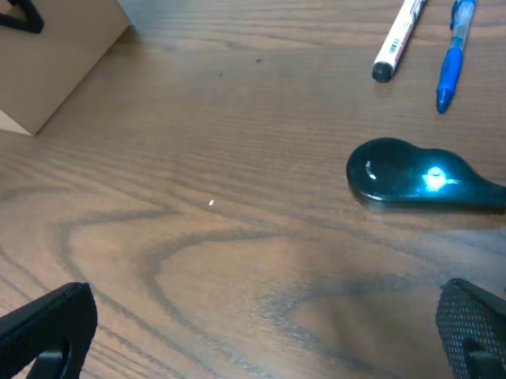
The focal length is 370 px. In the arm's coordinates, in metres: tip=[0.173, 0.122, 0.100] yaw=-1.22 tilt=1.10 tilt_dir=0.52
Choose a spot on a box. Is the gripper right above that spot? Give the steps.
Box: pixel (0, 72)
Spot straight below the gripper: (334, 375)
Gap right in the image ≈ -0.279 m
Gap up in the image ≈ 0.259 m
Image right, in the arm's axes = (cos(yaw), sin(yaw)) = (cos(-1.22), sin(-1.22)) = (0.344, -0.939)
Image up, in the arm's axes = (-sin(yaw), cos(yaw)) = (0.939, 0.344)
Move = gap right × image right + gap up × image up = -0.279 × (0.344, -0.939) + 0.259 × (0.939, 0.344) = (0.147, 0.351) m
Goal = tip + move = (0.173, 0.122) + (0.147, 0.351) = (0.320, 0.473) m
Distance to move = √(0.147² + 0.351²) = 0.381 m
Lined up (within 0.02 m)? 0.381 ≥ 0.02, so no
